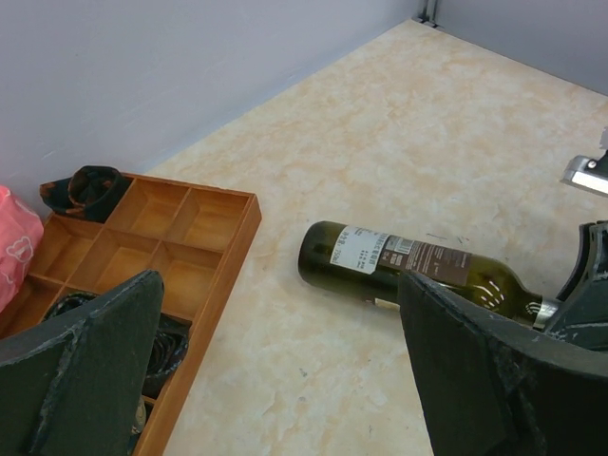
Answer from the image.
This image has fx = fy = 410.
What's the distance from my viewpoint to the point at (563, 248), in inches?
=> 18.9 inches.
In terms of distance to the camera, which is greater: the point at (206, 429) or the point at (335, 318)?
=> The point at (335, 318).
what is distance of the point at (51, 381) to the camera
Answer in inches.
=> 2.9 inches.
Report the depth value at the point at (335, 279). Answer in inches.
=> 16.7 inches.
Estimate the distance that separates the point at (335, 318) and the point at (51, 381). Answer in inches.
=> 15.4 inches.
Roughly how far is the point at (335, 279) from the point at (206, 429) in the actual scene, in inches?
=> 7.6 inches.
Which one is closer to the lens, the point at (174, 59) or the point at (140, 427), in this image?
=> The point at (140, 427).
